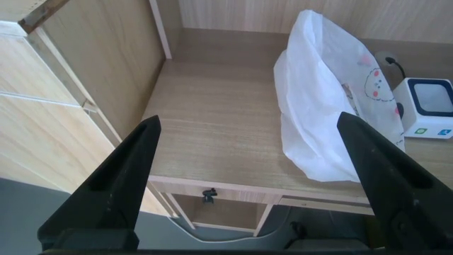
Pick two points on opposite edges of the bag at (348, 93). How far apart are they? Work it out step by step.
Physical size ~ 21.3 cm
Opposite edges: (278, 102), (390, 89)
Size in the image = sqrt((390 - 278)**2 + (102 - 89)**2) = 113 px
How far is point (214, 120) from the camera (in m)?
0.479
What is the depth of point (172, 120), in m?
0.479
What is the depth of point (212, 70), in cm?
56.4
